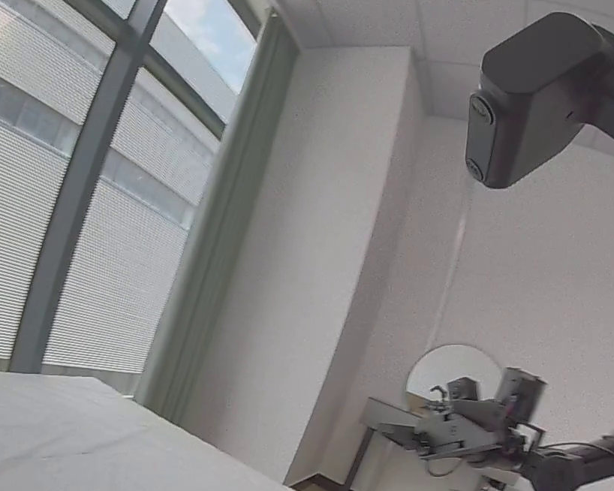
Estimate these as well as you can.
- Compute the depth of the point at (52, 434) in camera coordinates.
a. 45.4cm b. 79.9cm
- b
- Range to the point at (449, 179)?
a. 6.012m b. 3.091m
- b
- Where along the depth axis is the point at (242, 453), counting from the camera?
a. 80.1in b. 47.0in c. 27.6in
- a
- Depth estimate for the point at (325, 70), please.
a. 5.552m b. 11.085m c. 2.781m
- c
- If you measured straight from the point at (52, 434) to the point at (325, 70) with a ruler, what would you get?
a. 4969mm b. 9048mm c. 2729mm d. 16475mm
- c
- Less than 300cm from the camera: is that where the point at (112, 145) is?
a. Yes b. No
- a
